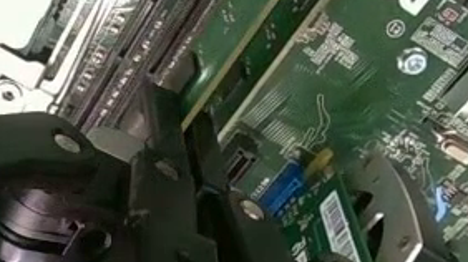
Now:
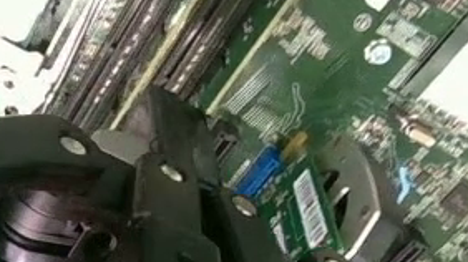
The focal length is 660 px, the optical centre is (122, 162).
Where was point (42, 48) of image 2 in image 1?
[44, 57]
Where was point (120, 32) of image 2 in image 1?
[129, 39]
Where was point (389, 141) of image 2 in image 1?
[422, 158]
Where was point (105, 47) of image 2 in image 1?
[112, 55]
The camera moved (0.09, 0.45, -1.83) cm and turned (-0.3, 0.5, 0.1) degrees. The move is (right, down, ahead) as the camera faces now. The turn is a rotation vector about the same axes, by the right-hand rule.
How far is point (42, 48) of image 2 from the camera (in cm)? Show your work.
Match in image 1: (44, 57)
Lens distortion: small
With the camera's turn undone = (44, 57) rotated by (0.3, -0.5, -0.1) degrees = (38, 53)
Shift in y = 53 - 48 = 5 px, too small to triangulate
Depth by eye ~ 21.7 cm
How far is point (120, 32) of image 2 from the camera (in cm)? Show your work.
Match in image 1: (129, 39)
Lens distortion: small
With the camera's turn undone = (129, 39) rotated by (0.3, -0.5, -0.1) degrees = (123, 35)
Shift in x = 123 - 120 = 3 px, too small to triangulate
Depth by eye ~ 21.3 cm
